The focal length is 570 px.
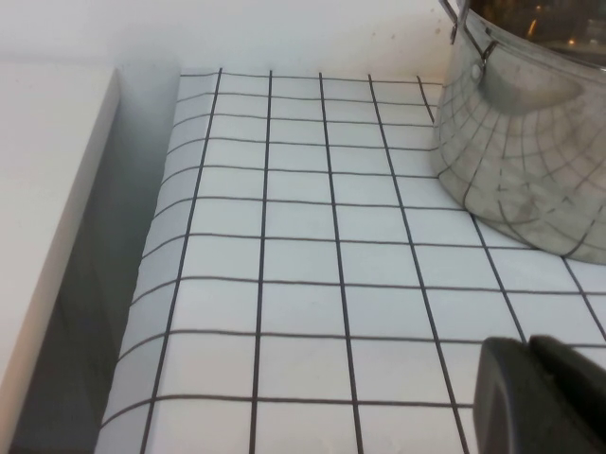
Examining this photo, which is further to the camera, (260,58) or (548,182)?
(260,58)

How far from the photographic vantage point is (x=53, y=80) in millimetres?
544

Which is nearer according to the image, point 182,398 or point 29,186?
point 182,398

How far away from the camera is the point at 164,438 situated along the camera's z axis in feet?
0.871

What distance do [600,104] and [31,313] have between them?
33.6 centimetres

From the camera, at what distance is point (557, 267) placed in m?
0.372

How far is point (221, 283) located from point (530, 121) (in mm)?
207

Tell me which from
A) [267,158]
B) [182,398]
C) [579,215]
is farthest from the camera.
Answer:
[267,158]

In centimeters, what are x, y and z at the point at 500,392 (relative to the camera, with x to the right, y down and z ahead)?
(3.4, 2.6, 9.6)

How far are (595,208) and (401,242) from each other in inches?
4.59

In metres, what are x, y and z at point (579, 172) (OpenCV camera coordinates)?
(0.163, -0.036, 0.336)

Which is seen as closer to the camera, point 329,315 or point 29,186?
point 329,315

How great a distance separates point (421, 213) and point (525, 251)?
73 mm

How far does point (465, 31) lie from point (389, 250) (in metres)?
0.146

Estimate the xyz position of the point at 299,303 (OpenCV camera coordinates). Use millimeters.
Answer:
(0, 40, 335)

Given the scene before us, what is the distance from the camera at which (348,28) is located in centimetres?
55.9

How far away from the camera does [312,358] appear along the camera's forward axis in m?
0.305

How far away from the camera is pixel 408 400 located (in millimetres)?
288

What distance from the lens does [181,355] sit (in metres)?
0.302

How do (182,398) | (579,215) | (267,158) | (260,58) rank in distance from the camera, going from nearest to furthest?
(182,398) → (579,215) → (267,158) → (260,58)

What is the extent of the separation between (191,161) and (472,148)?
8.36 inches

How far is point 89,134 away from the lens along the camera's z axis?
1.575 ft

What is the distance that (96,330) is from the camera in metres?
0.695
